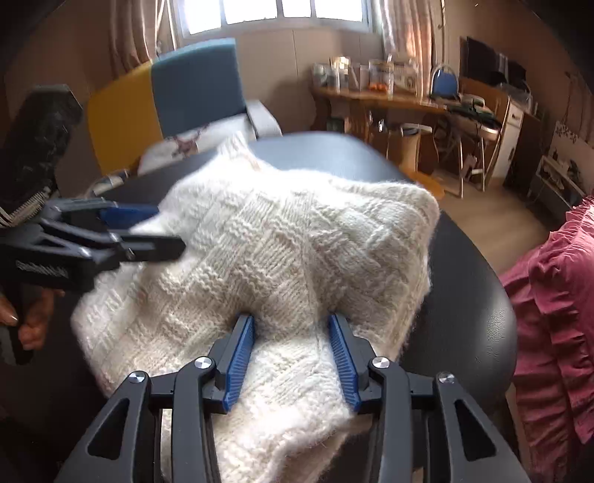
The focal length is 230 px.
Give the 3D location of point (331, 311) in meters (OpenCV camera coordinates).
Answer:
(0.022, 0.030, 0.125)

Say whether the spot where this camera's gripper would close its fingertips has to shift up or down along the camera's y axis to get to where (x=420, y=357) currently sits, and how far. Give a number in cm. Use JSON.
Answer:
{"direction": "down", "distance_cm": 4.2}

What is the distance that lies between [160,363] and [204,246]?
8.4 centimetres

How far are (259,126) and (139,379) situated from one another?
0.665 meters

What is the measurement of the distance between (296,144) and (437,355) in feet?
1.433

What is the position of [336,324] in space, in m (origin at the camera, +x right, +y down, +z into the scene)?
(0.022, 0.032, 0.107)

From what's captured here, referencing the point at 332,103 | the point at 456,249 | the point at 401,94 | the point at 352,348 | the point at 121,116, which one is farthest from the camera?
the point at 332,103

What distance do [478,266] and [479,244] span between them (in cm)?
101.5

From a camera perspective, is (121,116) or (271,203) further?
(121,116)

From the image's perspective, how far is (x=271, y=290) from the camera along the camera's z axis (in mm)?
123

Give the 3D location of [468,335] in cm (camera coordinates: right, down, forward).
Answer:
(15.7, 6.9, 15.0)

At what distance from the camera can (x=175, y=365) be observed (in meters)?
0.119

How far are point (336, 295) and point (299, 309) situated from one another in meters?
0.022

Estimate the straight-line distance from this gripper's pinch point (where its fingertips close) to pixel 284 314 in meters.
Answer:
0.012

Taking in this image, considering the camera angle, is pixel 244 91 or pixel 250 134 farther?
pixel 244 91

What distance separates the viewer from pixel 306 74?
3.089 feet

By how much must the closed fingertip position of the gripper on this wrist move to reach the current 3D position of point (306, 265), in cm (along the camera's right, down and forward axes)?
(0.7, -3.3, -0.2)

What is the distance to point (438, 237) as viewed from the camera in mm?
228

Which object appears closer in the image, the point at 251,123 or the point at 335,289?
the point at 335,289

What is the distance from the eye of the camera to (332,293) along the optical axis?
0.125 m

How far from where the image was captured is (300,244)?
129 millimetres

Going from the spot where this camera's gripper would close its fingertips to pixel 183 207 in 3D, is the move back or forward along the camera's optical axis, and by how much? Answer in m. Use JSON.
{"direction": "forward", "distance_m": 0.022}

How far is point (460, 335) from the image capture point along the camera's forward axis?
0.153 metres

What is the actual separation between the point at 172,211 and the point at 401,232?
0.517 ft

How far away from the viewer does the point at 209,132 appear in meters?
0.715

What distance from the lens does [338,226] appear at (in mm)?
126

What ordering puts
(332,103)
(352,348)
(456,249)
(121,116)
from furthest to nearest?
(332,103)
(121,116)
(456,249)
(352,348)
